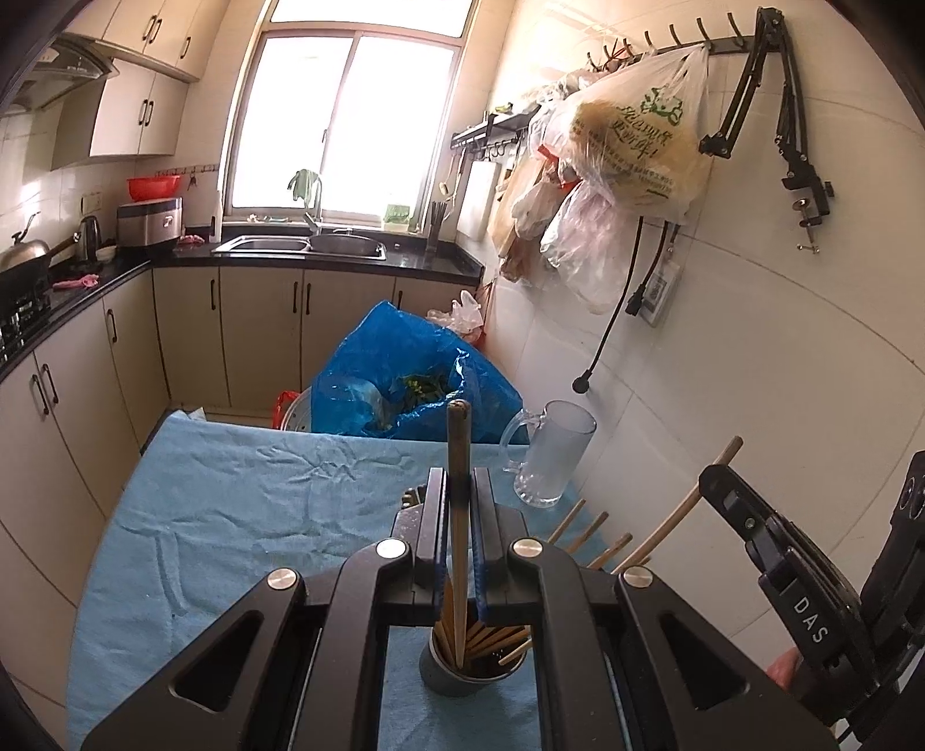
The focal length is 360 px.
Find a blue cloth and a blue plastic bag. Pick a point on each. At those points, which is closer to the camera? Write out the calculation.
Blue cloth: pixel (219, 506), depth ≈ 36.6 cm
Blue plastic bag: pixel (358, 394), depth ≈ 75.0 cm
Compare the depths: 36.6 < 75.0
Closer to the camera: blue cloth
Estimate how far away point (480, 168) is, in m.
1.388
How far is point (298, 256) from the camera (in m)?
1.219
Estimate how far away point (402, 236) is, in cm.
174.4
